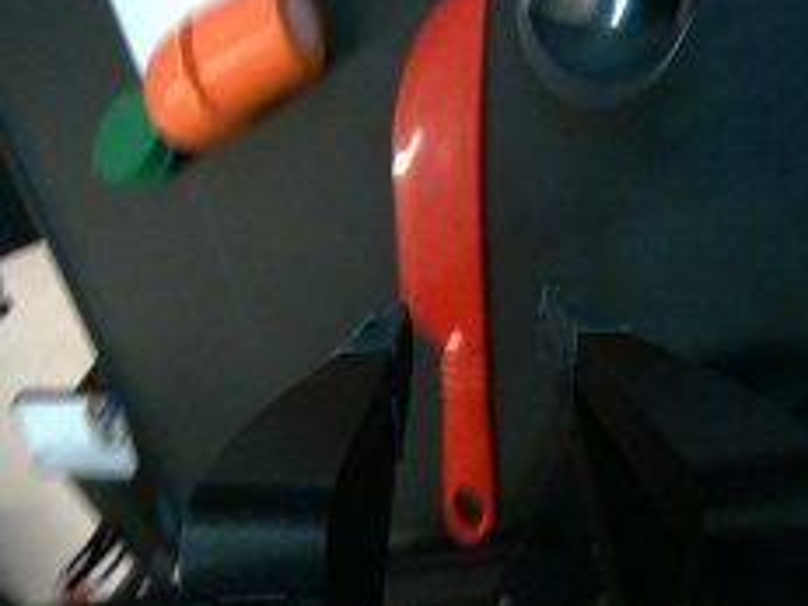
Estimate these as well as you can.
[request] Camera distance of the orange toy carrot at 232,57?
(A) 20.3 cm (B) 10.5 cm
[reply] (A)
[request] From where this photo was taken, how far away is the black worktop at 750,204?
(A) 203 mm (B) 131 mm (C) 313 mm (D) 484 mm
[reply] (A)
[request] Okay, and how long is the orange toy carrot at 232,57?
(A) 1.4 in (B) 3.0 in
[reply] (B)
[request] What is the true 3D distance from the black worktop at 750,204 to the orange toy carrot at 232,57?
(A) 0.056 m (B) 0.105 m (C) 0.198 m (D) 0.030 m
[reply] (C)
